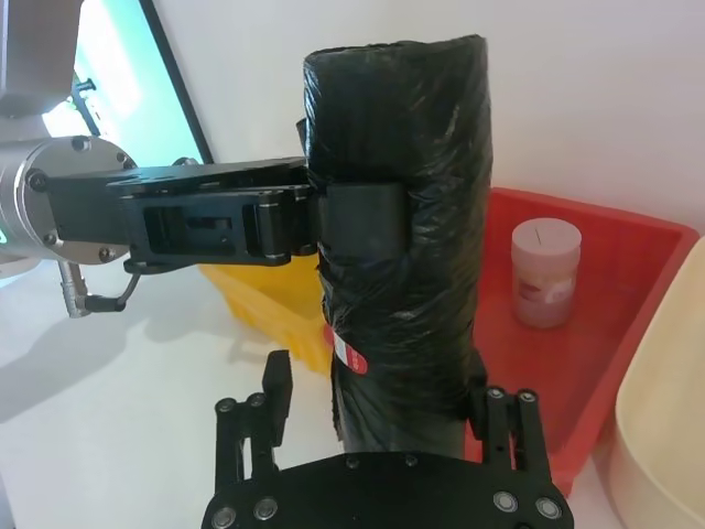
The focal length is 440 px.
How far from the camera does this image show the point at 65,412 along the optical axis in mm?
426

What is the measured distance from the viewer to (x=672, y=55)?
298mm

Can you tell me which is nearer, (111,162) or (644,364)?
(111,162)

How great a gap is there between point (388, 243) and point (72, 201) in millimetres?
153

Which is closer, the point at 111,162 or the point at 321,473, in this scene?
the point at 321,473

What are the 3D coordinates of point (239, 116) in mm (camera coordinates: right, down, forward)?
(-177, -241, 700)

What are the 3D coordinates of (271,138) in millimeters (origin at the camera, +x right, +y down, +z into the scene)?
(-120, -197, 674)

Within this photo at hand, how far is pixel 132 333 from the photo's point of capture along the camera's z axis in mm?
482

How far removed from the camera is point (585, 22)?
0.322 m

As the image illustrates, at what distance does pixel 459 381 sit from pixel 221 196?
0.099 meters

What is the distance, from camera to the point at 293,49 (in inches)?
21.27

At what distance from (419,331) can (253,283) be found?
14.73 inches

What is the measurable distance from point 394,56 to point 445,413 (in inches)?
4.62

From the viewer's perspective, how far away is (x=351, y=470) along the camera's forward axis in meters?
0.111

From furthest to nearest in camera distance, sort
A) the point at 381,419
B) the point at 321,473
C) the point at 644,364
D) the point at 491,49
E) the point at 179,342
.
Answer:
the point at 179,342 > the point at 491,49 > the point at 644,364 > the point at 381,419 > the point at 321,473

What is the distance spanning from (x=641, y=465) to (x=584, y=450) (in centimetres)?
2.3

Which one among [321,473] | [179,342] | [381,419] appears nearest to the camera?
[321,473]

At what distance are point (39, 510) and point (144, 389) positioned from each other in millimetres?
118

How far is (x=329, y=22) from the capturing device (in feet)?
1.577

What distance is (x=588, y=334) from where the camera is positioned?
33.6 centimetres

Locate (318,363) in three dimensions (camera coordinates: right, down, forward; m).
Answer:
(-0.024, 0.079, 0.349)

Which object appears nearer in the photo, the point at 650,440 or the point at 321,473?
the point at 321,473

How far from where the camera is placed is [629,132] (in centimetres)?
34.4
